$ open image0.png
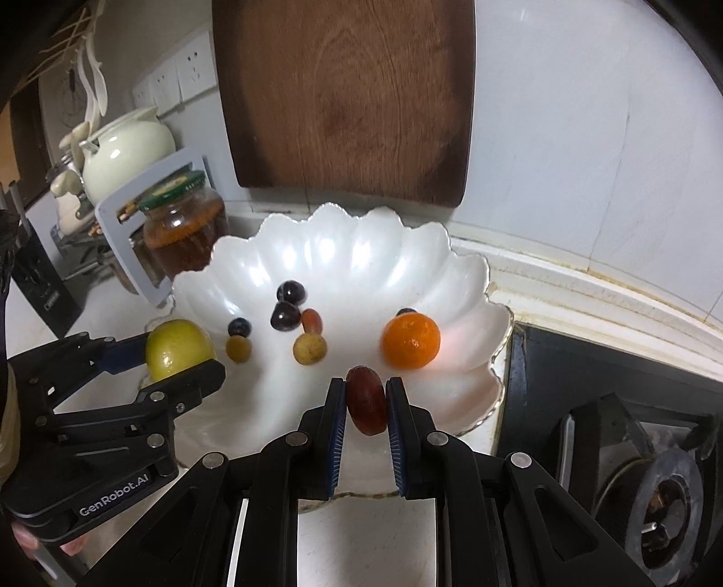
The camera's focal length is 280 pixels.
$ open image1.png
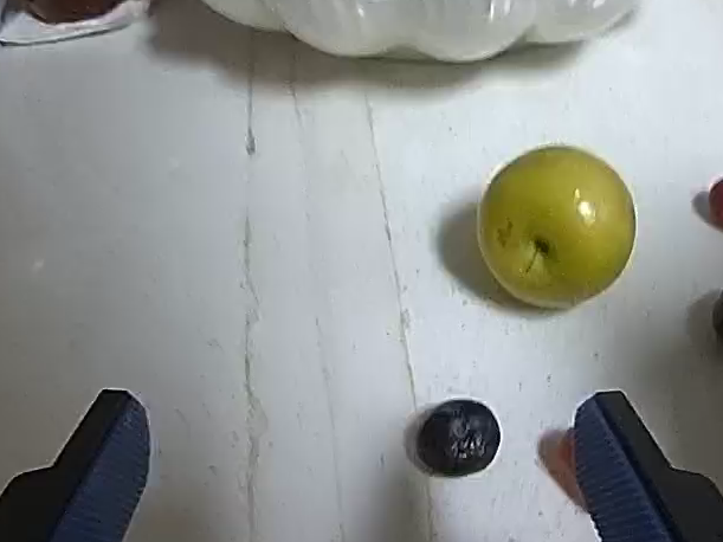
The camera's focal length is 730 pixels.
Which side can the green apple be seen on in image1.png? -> right
